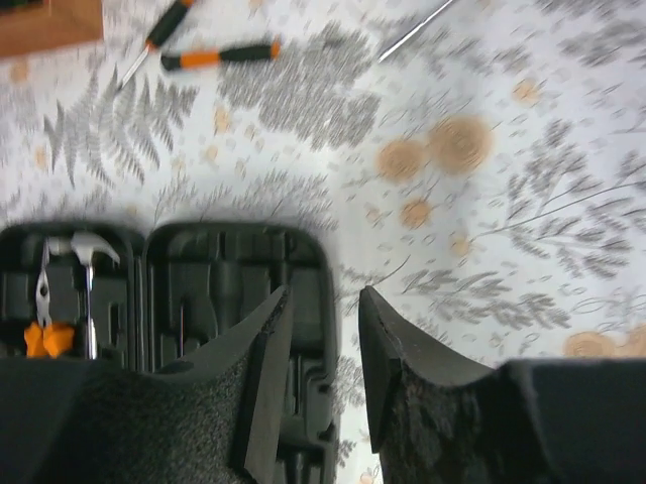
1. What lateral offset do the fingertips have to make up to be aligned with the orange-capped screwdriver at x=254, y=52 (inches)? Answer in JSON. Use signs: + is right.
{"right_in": -2.1}
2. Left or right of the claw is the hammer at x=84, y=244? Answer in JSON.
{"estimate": "left"}
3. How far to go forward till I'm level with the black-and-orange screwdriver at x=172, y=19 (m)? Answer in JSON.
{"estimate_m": 0.250}
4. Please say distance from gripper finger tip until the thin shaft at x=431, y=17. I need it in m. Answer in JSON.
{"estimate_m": 0.223}
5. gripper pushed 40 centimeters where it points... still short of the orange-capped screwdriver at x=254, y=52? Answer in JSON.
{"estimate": false}
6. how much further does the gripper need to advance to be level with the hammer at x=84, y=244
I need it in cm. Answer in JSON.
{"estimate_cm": 12.1}
